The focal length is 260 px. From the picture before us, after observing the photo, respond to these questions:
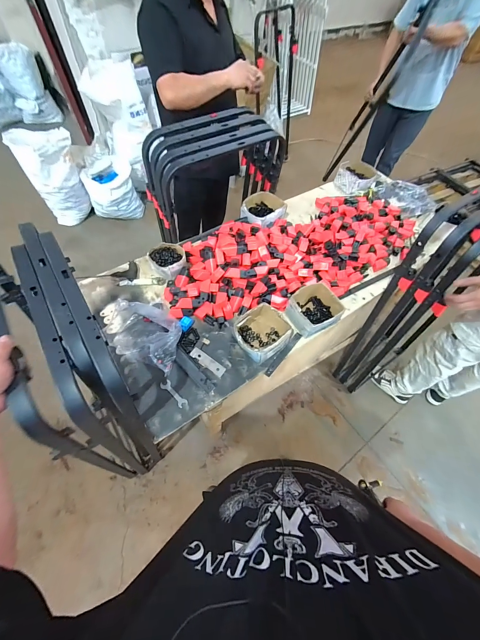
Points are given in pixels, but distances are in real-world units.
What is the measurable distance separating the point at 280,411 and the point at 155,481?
732 millimetres

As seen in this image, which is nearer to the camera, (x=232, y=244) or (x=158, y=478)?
(x=232, y=244)

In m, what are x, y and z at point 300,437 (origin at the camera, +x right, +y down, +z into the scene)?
(0.338, 0.649, 1.428)

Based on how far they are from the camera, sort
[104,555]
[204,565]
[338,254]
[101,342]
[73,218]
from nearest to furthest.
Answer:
[204,565] → [101,342] → [338,254] → [104,555] → [73,218]

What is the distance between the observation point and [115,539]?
1173mm

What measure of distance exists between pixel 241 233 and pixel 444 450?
1.79 metres

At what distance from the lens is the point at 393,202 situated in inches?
52.71

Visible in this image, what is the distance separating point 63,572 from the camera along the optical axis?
3.660 feet

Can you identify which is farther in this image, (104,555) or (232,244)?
(104,555)

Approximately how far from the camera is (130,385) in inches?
29.47

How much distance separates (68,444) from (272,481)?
44.7cm

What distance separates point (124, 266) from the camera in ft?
3.07

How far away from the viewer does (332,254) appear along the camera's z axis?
1.00 meters

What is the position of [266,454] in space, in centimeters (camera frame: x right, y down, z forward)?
(13.8, 71.4, 136.9)

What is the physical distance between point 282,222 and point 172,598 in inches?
43.64

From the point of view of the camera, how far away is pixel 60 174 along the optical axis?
185.5 cm

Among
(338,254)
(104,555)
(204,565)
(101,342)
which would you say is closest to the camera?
(204,565)

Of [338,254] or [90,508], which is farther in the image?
[90,508]

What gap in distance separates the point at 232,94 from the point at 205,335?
1.11m

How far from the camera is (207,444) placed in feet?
4.44

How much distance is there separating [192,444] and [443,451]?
153.0cm

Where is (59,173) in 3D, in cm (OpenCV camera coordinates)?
(-130.5, -105.6, 186.0)

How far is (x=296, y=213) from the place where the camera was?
120.8 centimetres
